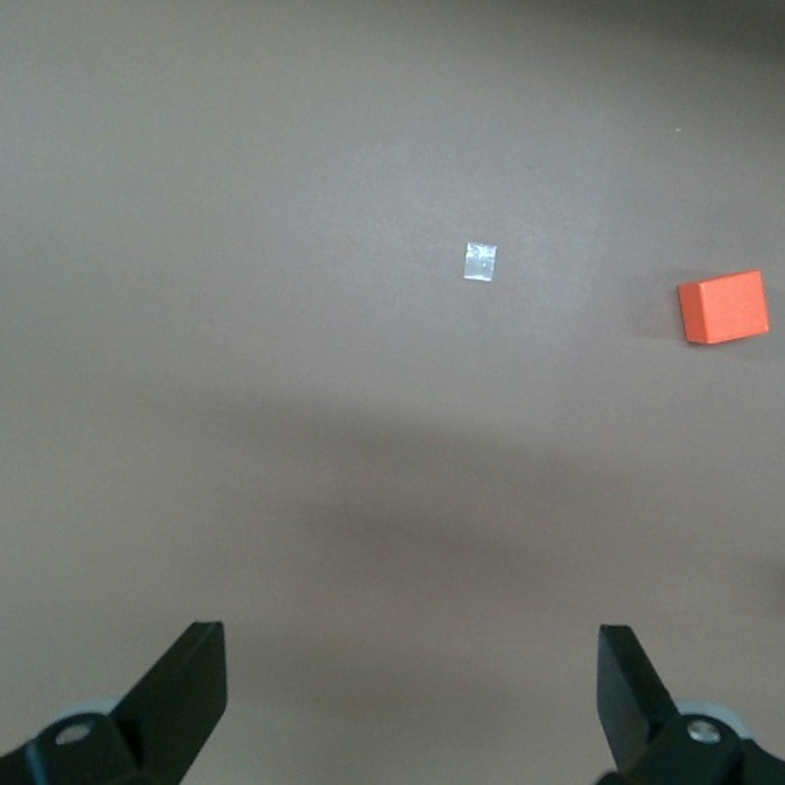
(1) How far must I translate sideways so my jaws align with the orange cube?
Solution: Right 22.2 cm
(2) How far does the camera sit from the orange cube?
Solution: 49.1 cm
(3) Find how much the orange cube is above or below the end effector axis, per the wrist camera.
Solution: Up 10.3 cm
